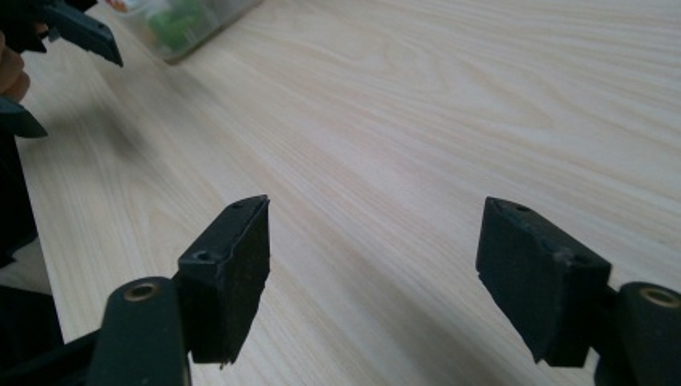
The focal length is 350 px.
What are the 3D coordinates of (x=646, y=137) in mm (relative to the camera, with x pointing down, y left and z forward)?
(-23, -126, 142)

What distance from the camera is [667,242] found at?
0.393 ft

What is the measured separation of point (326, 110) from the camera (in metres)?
0.21

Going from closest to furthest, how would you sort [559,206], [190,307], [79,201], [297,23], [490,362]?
[190,307], [490,362], [559,206], [79,201], [297,23]

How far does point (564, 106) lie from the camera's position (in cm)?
16.2

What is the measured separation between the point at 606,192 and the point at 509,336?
69 millimetres

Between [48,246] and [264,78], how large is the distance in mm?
181

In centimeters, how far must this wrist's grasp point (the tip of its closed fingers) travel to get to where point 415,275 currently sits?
4.5

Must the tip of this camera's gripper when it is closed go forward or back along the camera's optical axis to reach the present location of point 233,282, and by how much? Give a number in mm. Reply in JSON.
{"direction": "back", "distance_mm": 42}

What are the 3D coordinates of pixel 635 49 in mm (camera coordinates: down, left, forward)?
(-69, -143, 168)

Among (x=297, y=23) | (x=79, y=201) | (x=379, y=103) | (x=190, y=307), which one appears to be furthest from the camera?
(x=297, y=23)

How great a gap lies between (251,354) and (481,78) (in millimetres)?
178

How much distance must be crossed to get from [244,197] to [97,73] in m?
0.29

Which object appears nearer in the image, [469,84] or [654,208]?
[654,208]

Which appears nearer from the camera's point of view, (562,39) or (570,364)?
(570,364)

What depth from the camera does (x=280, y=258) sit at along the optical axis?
0.542ft

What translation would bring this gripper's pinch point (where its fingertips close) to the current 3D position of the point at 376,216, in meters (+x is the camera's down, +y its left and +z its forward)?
(0.004, -0.008, 0.049)

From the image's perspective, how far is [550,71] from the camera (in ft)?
0.58

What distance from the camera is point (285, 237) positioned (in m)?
0.17

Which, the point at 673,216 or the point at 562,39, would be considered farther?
the point at 562,39

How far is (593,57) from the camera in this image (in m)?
0.17

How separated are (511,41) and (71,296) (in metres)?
0.29

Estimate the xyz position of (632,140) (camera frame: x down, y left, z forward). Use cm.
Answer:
(-2.1, -12.1, 14.3)

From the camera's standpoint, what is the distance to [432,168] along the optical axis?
0.17 meters

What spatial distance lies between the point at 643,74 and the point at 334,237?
160mm

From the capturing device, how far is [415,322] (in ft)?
0.43

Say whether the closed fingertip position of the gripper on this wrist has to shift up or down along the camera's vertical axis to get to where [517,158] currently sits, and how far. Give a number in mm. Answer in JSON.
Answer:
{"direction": "up", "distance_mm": 22}
